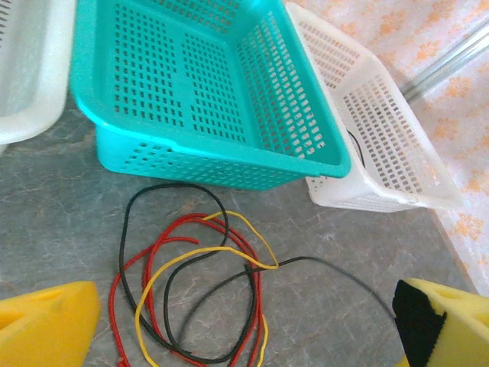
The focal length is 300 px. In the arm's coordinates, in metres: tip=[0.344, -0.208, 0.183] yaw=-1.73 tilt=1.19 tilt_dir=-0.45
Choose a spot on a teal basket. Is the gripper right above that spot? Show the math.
Teal basket: pixel (199, 91)
Going straight down, the gripper lands at: (106, 356)
Gap right in the image ≈ 0.036 m
Gap up in the image ≈ 0.310 m
Image right, in the arm's axes = (cos(yaw), sin(yaw)) = (cos(-1.73), sin(-1.73)) = (-0.159, -0.987)
Image up, in the arm's axes = (-sin(yaw), cos(yaw)) = (0.987, -0.159)
Move = gap right · image right + gap up · image up = 0.036 · (-0.159, -0.987) + 0.310 · (0.987, -0.159) = (0.300, -0.085) m
New position = tip + move = (0.344, -0.208) + (0.300, -0.085) = (0.644, -0.293) m
Length of the move = √(0.300² + (-0.085)²) = 0.312 m
Lined up (within 0.02 m)? 0.312 ≥ 0.02, so no
